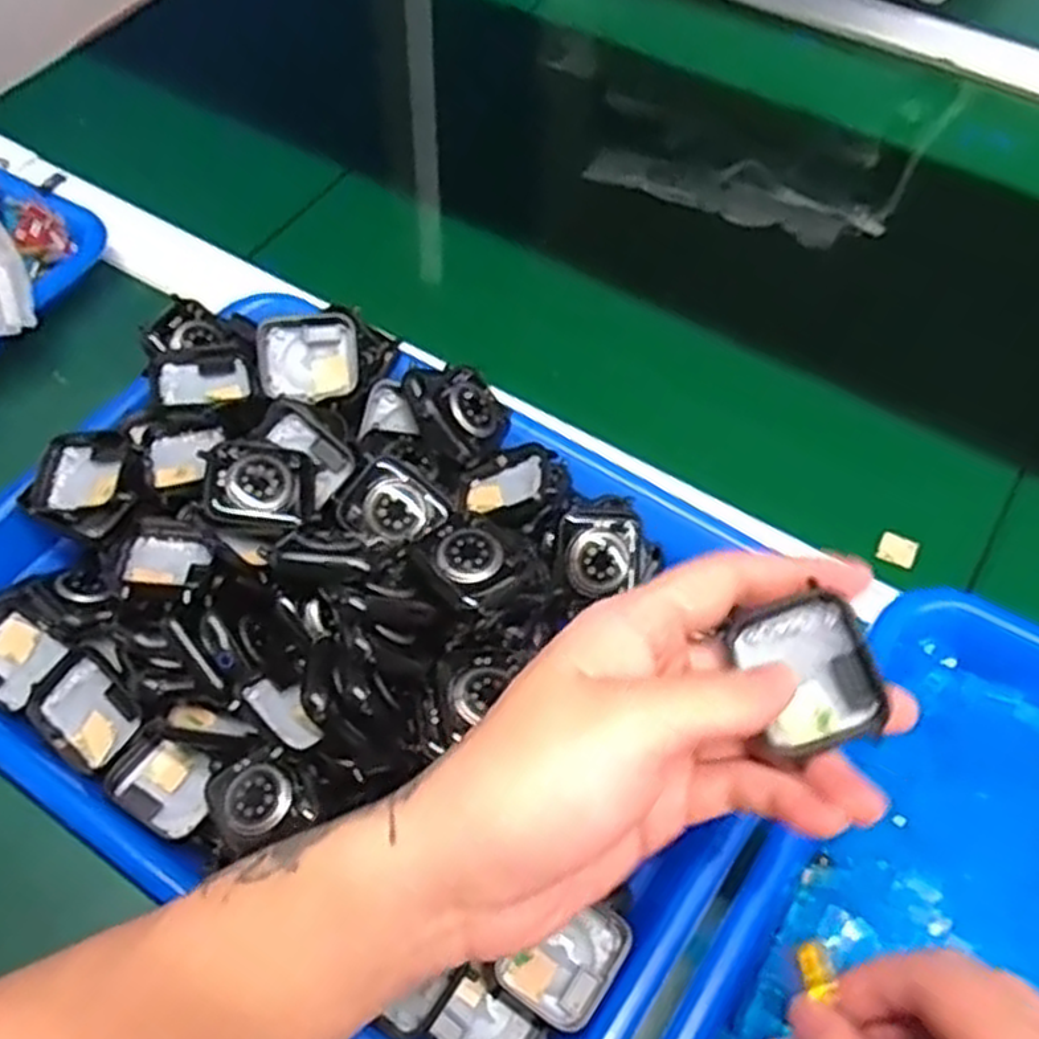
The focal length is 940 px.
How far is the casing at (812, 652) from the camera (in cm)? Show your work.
Endpoints: (780, 599), (830, 751)
Real size ≈ 4.6 cm
Apparent size = sqrt((830 - 780)^2 + (751 - 599)^2) = 160 px
Distance from the camera = focal length * real size / apparent size = 940 * 4.6 / 160 = 27.0 cm
